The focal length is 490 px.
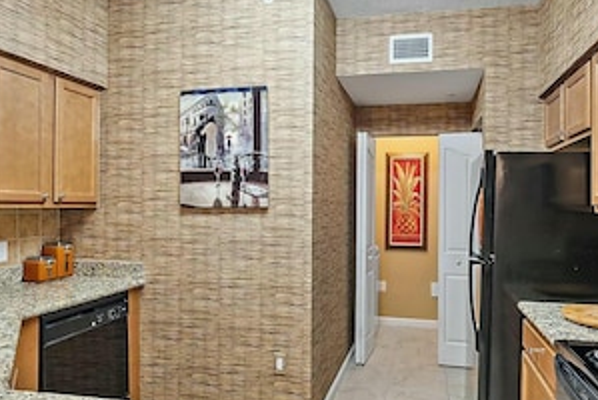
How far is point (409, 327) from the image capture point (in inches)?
205

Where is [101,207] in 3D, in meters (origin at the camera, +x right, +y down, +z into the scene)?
(-1.22, 0.05, 3.18)

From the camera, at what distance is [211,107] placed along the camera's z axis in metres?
2.95

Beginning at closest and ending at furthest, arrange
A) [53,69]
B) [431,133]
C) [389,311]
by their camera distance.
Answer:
[53,69], [431,133], [389,311]

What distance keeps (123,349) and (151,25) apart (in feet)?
6.41

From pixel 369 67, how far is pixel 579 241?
75.2 inches

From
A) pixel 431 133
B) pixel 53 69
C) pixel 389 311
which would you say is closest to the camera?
pixel 53 69

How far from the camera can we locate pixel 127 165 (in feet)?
10.3

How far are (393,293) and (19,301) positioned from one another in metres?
3.80

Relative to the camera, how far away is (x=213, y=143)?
2944mm

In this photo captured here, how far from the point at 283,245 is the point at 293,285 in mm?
238

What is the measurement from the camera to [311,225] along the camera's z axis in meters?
2.80

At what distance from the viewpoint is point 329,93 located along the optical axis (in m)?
3.29

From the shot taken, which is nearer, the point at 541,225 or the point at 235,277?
the point at 541,225

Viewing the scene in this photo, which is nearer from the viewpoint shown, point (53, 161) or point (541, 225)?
point (541, 225)

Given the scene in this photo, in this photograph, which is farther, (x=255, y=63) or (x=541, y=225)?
(x=255, y=63)

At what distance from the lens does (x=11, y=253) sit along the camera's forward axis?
2.97m

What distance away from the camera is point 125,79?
315 cm

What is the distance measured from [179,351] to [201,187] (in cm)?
100

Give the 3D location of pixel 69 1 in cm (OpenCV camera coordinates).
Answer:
(-127, -111, 290)

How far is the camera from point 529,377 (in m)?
2.02

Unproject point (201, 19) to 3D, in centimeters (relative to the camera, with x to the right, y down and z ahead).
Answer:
(-56, -107, 300)

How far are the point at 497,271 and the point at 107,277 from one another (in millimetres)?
2280
